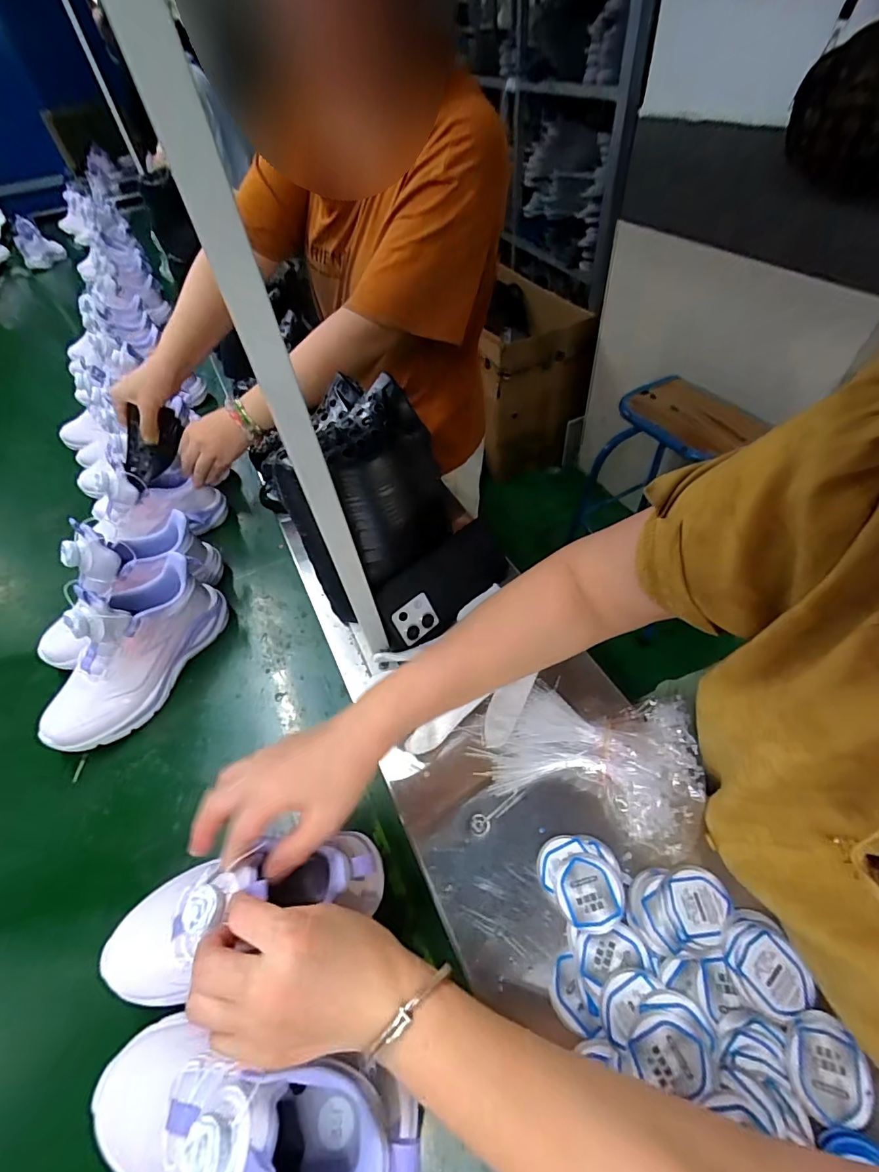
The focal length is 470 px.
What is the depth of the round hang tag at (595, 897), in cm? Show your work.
Edges: (590, 854), (590, 931)
Physical size across the line of sight ~ 5.8 cm
Apparent size = 931 - 854 = 77 px
Distance = focal length * physical size / apparent size = 470 * 5.8 / 77 = 35.4 cm
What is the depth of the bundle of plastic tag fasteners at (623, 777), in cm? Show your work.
Edges: (491, 774), (704, 774)
Physical size across the line of sight ~ 18.6 cm
Apparent size = 704 - 491 = 213 px
Distance = focal length * physical size / apparent size = 470 * 18.6 / 213 = 41.0 cm
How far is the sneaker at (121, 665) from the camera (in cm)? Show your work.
Edges: (185, 561), (41, 742)
Physical size across the line of sight ~ 25.6 cm
Apparent size = sqrt((185 - 41)**2 + (742 - 561)**2) = 231 px
Distance = focal length * physical size / apparent size = 470 * 25.6 / 231 = 52.1 cm
